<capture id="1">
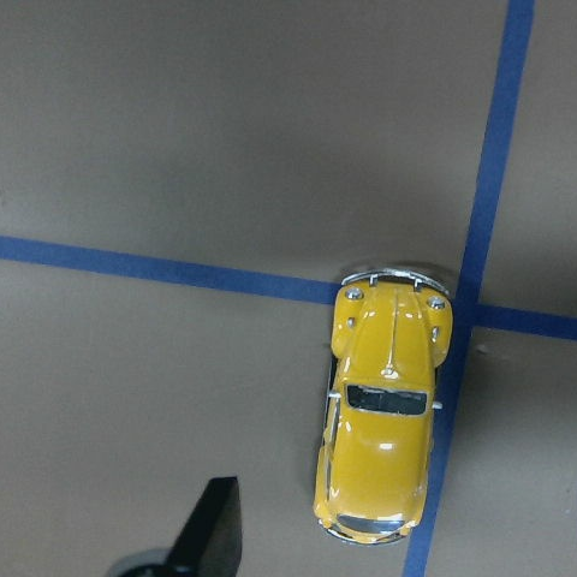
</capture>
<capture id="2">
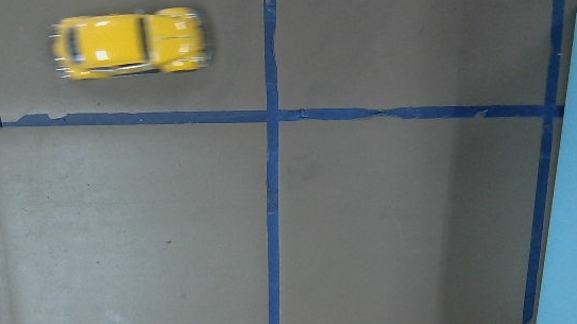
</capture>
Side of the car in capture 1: right.
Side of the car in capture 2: left.
